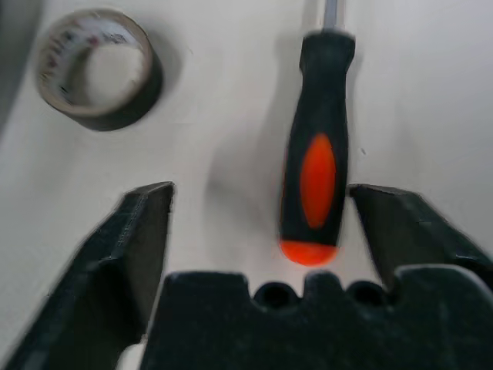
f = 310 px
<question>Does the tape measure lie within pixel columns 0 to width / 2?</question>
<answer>yes</answer>
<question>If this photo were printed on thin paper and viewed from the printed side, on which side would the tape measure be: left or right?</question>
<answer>left</answer>
